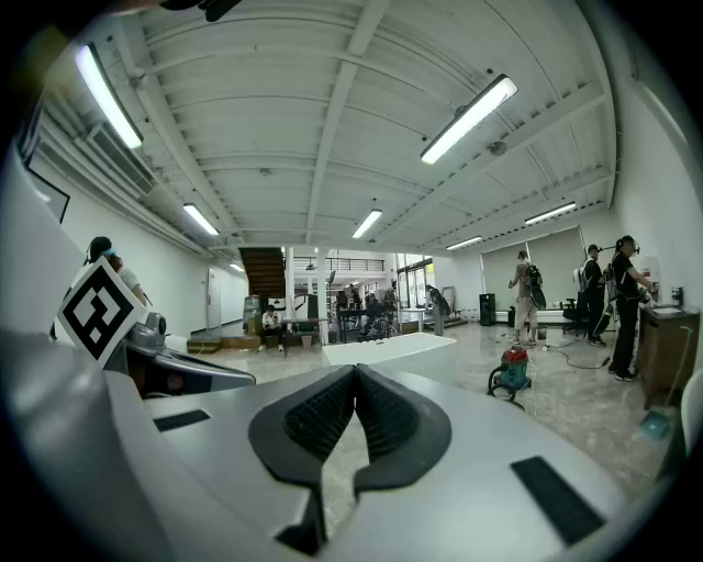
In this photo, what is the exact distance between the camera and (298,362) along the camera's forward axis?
2866 mm

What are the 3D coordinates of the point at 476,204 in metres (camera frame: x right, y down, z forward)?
(2.492, -1.646, 2.861)

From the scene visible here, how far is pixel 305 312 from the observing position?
464.6cm

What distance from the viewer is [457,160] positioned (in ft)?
6.008

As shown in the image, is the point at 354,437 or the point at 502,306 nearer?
the point at 354,437

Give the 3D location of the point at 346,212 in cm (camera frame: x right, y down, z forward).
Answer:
(-21.8, -146.9, 329.0)

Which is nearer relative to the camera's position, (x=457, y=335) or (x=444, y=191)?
(x=444, y=191)

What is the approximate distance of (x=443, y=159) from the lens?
185.1cm

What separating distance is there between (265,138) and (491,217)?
4.601 metres

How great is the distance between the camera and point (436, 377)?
1.610m

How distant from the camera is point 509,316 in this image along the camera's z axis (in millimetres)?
3919

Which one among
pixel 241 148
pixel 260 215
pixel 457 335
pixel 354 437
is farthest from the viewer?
pixel 457 335

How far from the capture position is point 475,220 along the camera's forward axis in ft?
11.579

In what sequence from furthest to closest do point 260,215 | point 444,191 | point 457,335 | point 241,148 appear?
1. point 457,335
2. point 260,215
3. point 444,191
4. point 241,148

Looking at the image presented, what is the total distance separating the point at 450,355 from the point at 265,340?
158.37 inches

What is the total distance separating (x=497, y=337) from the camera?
10.543 feet

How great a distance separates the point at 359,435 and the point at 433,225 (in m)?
4.410

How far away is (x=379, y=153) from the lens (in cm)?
182.0

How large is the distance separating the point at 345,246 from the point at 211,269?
15.068 ft

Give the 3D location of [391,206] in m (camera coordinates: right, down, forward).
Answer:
(0.695, -1.539, 3.148)

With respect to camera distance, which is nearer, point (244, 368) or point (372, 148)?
point (372, 148)

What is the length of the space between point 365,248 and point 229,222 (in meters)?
3.515

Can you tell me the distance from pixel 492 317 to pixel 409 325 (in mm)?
2871
